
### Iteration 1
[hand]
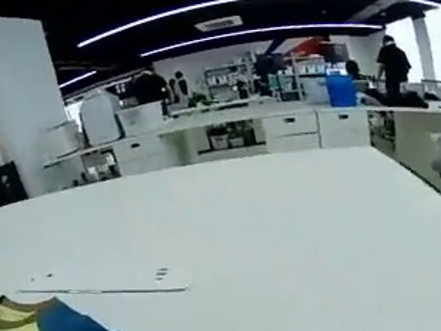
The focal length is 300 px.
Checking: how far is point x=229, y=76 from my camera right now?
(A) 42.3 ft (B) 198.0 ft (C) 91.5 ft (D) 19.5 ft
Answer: (D)
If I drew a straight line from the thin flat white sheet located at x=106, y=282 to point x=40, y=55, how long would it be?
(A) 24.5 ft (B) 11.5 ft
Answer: (B)
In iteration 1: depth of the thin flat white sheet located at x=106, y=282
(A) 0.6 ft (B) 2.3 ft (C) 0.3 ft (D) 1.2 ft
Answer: (D)

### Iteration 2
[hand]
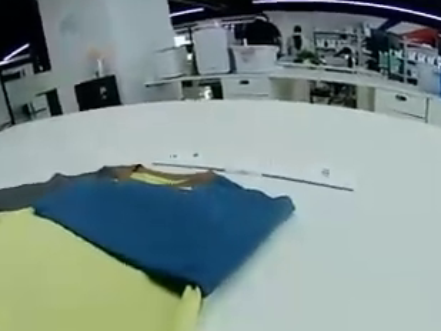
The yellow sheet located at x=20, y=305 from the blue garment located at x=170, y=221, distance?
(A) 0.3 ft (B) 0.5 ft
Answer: (B)
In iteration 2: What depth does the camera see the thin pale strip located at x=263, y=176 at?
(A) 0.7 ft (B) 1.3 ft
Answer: (B)
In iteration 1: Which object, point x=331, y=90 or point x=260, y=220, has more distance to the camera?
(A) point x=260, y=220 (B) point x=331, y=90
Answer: (B)
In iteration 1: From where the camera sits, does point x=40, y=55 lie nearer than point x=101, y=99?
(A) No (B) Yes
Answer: (A)
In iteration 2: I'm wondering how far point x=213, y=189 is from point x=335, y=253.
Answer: 0.5 ft
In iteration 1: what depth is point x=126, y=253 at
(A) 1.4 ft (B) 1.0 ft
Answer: (A)
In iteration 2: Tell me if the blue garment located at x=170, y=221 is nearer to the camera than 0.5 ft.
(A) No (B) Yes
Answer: (A)
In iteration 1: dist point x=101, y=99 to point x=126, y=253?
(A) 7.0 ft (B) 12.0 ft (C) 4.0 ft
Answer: (A)
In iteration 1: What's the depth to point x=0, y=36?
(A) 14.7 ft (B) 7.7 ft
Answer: (B)
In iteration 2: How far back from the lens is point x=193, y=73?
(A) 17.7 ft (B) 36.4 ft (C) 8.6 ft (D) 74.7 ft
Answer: (C)
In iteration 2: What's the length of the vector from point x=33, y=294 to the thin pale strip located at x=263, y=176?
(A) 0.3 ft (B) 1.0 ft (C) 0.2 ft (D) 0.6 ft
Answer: (B)
